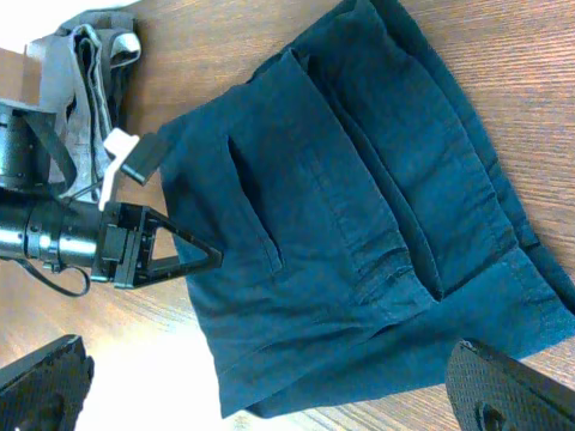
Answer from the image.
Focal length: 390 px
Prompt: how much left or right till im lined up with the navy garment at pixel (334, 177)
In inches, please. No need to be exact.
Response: 2 in to the right.

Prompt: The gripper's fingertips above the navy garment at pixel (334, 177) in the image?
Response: No.

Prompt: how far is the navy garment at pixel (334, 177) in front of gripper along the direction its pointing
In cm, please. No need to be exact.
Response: 22 cm.

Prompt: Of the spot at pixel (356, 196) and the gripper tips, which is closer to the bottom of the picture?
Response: The gripper tips.

